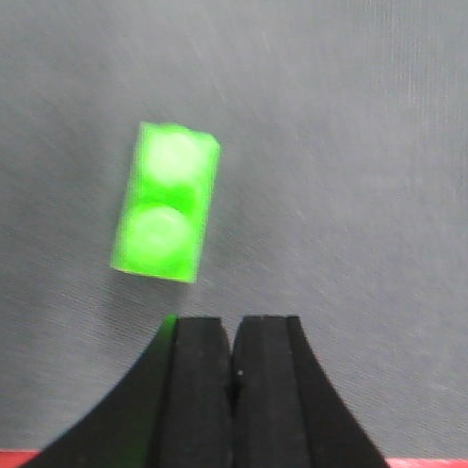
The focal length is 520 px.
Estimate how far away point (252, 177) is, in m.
0.27
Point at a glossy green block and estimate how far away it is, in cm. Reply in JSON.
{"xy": [162, 225], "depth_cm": 20.7}
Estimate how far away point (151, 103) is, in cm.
26.7
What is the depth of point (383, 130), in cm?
26.9
